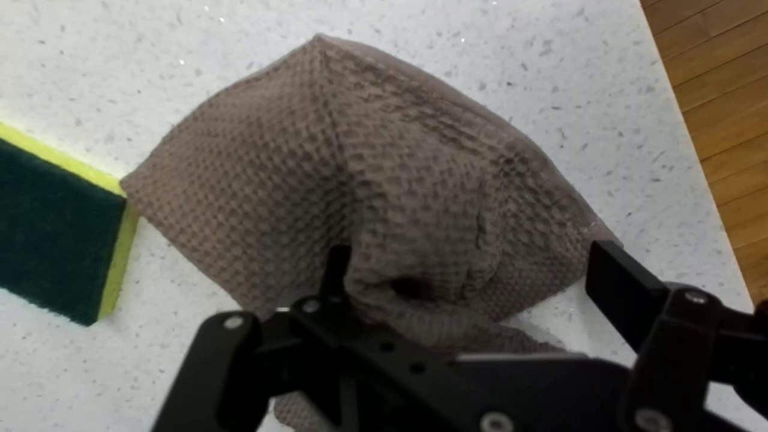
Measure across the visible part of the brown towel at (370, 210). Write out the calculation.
Physical size: about 15.4 cm
Opposite edges: (195, 109), (533, 304)
Size in the image = sqrt((533 - 195)^2 + (304 - 109)^2) = 390 px
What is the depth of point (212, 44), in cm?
17.2
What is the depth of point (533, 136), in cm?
16.6
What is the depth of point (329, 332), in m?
0.10
